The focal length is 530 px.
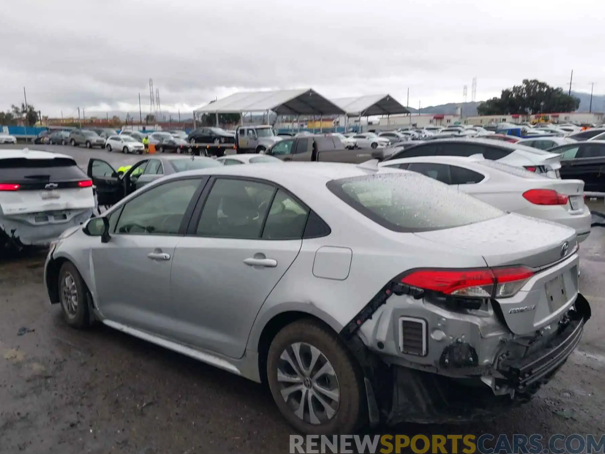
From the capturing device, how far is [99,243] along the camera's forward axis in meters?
4.60

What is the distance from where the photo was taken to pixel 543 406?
11.9ft

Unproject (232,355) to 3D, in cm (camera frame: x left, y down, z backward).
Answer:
(48, 86, -356)

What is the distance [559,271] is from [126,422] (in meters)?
2.87

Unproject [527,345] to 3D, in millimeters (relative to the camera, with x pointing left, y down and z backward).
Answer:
(-1217, 643, -2871)

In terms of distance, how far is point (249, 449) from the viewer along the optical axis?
10.4 feet

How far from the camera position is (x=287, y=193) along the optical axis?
11.4 feet

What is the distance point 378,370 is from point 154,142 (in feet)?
129

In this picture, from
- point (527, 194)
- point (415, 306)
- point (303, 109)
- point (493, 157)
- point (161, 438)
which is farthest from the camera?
point (303, 109)

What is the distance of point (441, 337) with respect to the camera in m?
2.64

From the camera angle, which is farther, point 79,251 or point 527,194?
point 527,194

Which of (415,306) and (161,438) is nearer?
(415,306)

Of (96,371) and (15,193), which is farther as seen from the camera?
(15,193)

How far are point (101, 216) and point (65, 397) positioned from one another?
1592mm

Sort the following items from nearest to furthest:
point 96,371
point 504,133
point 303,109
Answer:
point 96,371 → point 504,133 → point 303,109

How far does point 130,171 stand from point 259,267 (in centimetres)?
891

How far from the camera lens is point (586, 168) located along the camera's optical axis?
13.2 meters

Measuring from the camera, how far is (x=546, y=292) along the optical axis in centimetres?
296

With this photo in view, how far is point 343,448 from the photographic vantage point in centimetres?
312

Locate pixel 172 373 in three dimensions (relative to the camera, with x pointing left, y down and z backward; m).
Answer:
(1.03, 1.16, -4.18)

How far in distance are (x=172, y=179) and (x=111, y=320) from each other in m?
1.37

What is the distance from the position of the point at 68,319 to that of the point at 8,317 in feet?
2.84

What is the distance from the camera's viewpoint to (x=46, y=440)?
10.8 feet
